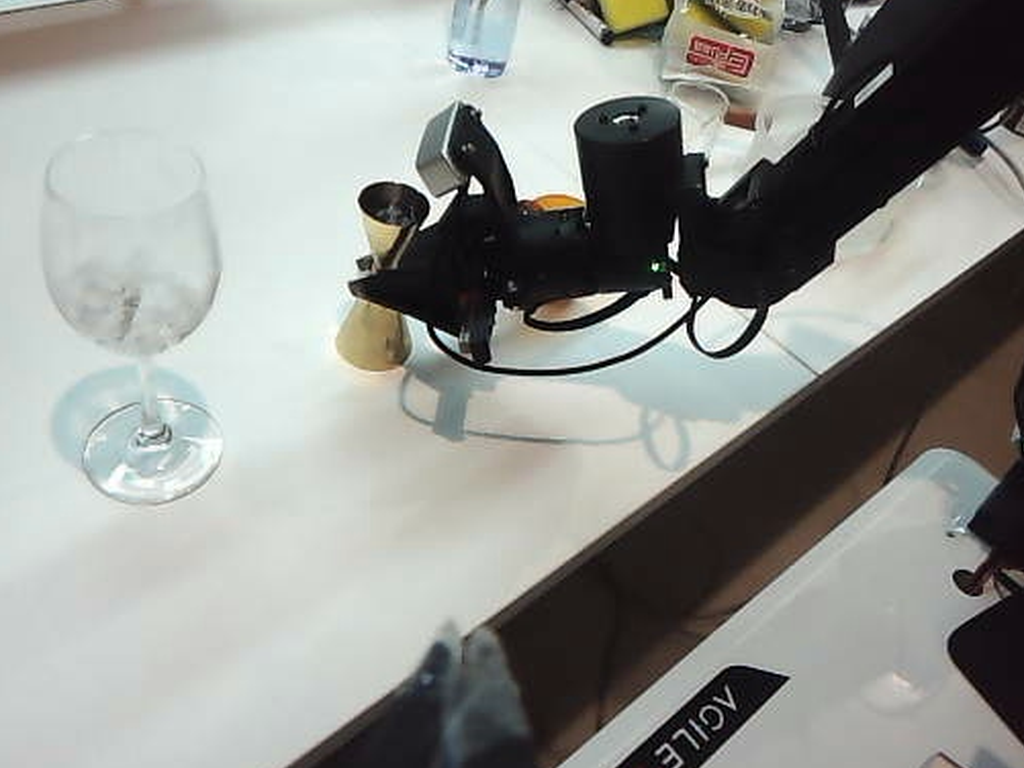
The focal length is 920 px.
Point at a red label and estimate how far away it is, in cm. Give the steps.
Pixel: (734, 60)
Endpoints: (687, 47), (750, 65)
Size in the image = sqrt((750 - 687)**2 + (65 - 47)**2) = 66 px
Physical size ~ 6.8 cm
Distance = focal length * physical size / size in the image = 920 * 6.8 / 66 = 94.8 cm
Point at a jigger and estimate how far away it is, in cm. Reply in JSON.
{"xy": [373, 340], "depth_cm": 61.8}
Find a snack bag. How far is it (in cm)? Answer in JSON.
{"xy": [726, 19], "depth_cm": 98.3}
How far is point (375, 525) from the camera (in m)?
0.544
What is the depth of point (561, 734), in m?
1.194
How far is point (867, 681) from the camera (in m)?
0.545
